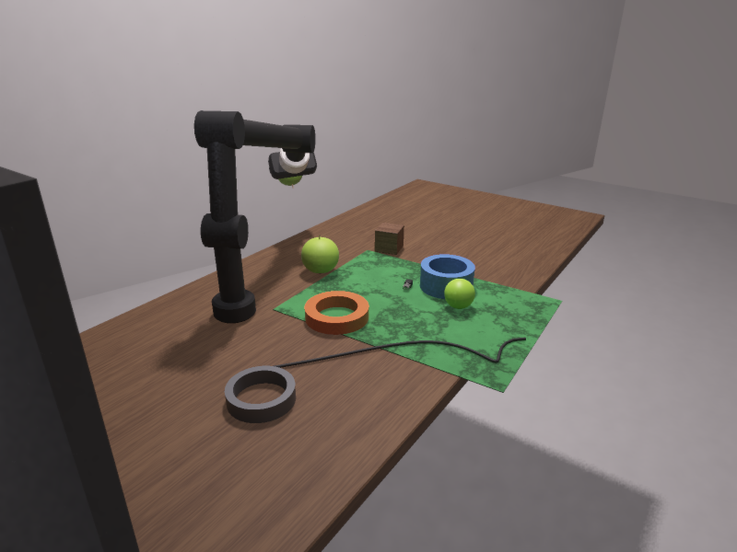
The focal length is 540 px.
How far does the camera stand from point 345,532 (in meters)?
1.657

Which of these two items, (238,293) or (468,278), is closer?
(238,293)

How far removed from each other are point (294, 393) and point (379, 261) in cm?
49.4

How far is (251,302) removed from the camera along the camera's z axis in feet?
3.180

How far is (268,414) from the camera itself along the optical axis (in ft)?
2.399

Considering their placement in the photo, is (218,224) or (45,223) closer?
(45,223)

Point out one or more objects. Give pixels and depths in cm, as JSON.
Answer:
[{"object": "ball", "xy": [460, 293], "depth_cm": 97.9}, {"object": "cube", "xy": [389, 238], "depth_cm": 122.0}]

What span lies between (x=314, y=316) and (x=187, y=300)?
276 millimetres

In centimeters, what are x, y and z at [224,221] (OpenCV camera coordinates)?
(-24.0, -9.1, 89.6)

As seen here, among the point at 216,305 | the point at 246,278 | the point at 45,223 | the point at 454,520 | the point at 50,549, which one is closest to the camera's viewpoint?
the point at 45,223

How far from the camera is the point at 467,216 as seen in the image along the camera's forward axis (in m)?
1.466

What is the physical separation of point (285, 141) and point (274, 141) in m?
0.046

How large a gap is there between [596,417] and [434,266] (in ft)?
4.608

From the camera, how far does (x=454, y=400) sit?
2216 mm

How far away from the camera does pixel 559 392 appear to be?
2268 millimetres

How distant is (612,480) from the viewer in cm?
184.5

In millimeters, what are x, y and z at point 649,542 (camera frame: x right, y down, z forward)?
(850, 808, 1632)

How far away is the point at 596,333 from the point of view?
268.1 cm
